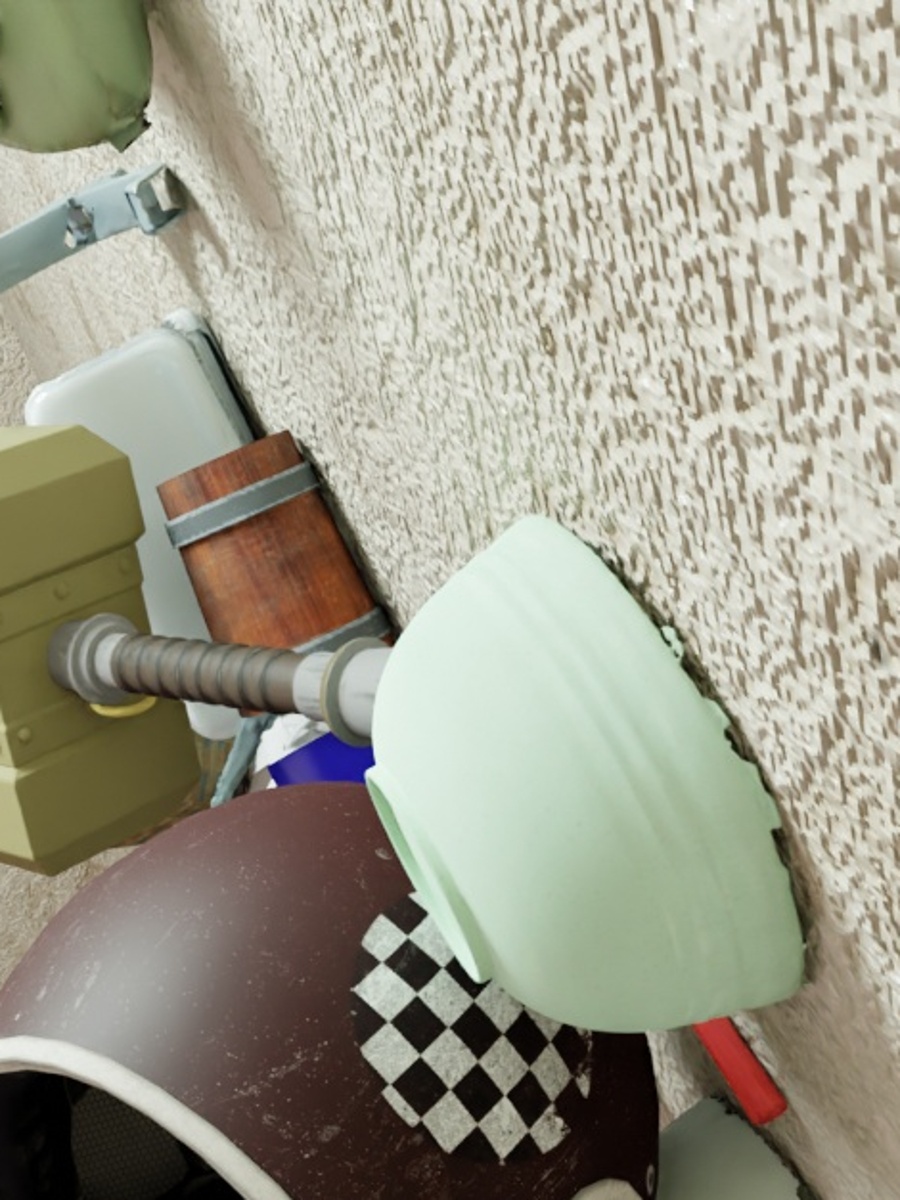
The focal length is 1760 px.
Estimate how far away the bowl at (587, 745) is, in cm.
48.8
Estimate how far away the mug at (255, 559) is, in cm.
81.5
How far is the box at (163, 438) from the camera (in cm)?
91.7
